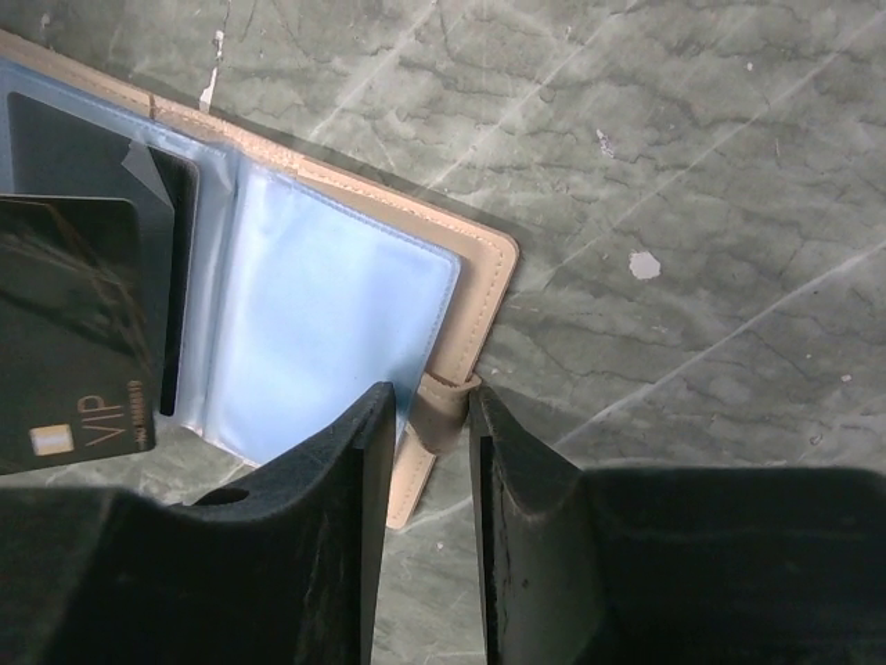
How far does the tan card holder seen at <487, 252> sit from the gripper fingertips? A rough figure will do. Write numbers in words.
=> Four centimetres
Give me the fingertip distance to the dark card seen at <75, 370>. A rough figure will do. Write numbers in words.
=> Ten centimetres
